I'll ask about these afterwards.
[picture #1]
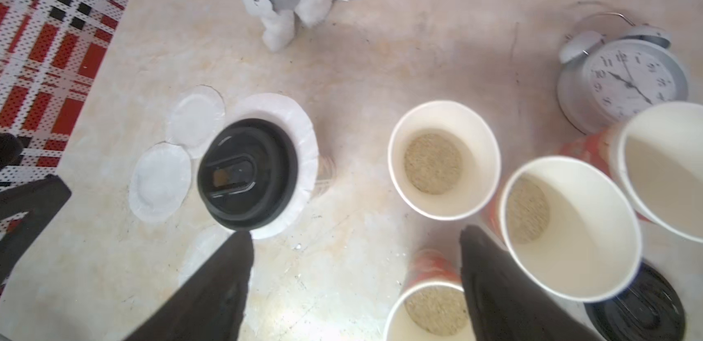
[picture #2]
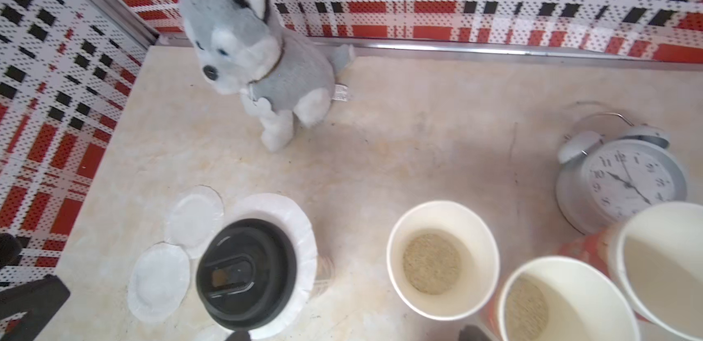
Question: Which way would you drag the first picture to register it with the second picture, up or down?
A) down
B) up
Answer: A)

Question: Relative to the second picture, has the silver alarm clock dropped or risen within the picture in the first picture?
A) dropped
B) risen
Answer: B)

